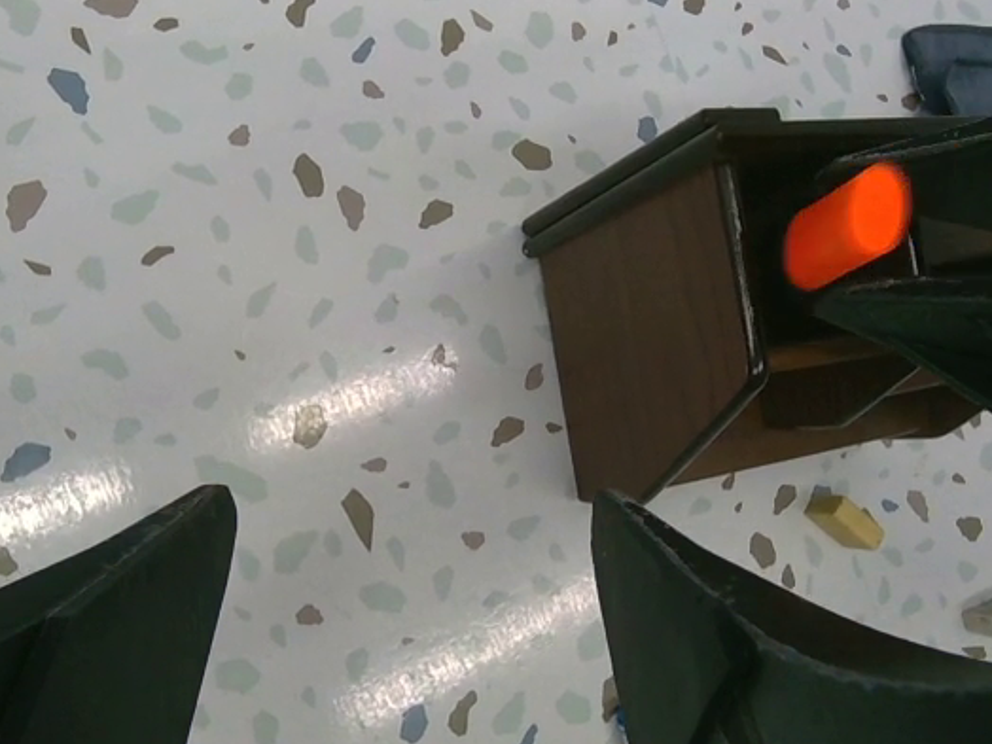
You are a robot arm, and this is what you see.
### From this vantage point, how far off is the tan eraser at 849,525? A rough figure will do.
37 centimeters

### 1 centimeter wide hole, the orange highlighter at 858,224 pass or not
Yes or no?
no

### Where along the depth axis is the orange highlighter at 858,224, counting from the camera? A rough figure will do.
20 centimeters

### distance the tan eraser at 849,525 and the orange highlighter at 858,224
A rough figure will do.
23 centimeters

